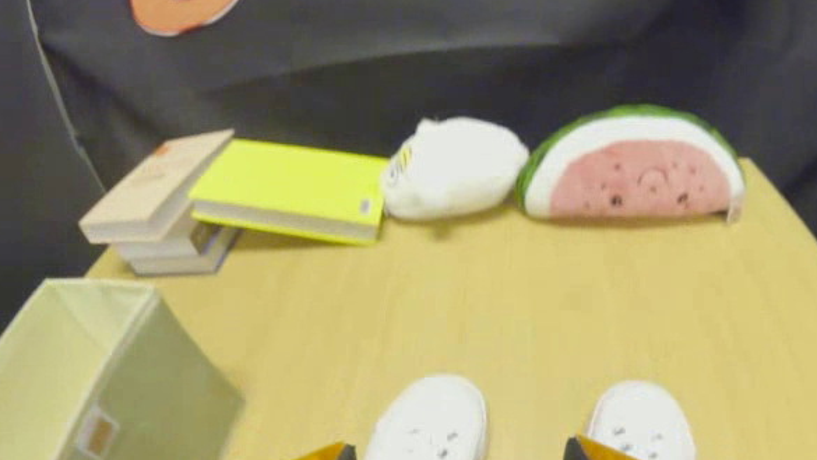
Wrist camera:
If the book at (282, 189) should be pushed away from the watermelon-shaped plush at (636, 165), do the fingers go on its right or left side in the camera image?
right
To carry the white plush toy over to the watermelon-shaped plush, should the arm head toward the left side of the frame?
no
